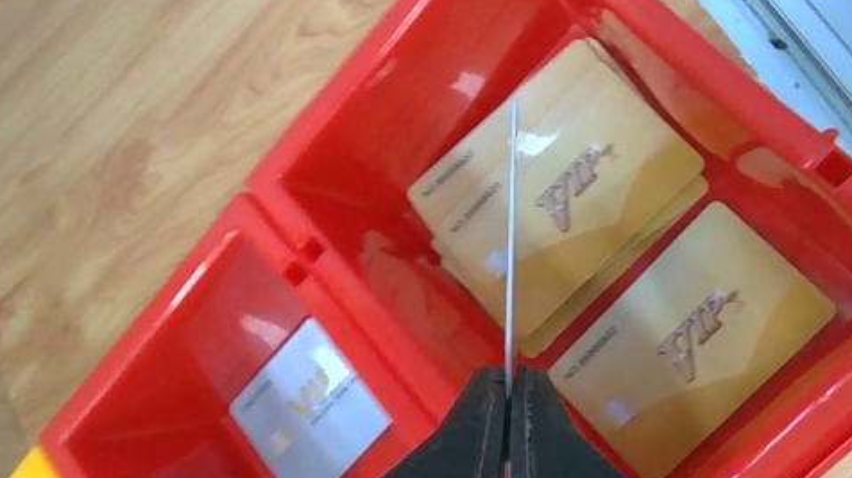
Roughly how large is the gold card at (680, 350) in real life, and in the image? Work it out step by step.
True size: about 8.4 cm
Opposite edges: (599, 432), (778, 254)
Apparent size = sqrt((778 - 599)^2 + (432 - 254)^2) = 252 px
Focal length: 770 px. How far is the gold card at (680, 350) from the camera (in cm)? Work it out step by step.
Depth = focal length * true size / apparent size = 770 * 8.4 / 252 = 25.7 cm
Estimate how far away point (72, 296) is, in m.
0.367
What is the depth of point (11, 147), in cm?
38.7
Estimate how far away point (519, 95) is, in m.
0.276
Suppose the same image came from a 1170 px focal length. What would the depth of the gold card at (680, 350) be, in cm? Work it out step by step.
Depth = focal length * true size / apparent size = 1170 * 8.4 / 252 = 39.0 cm
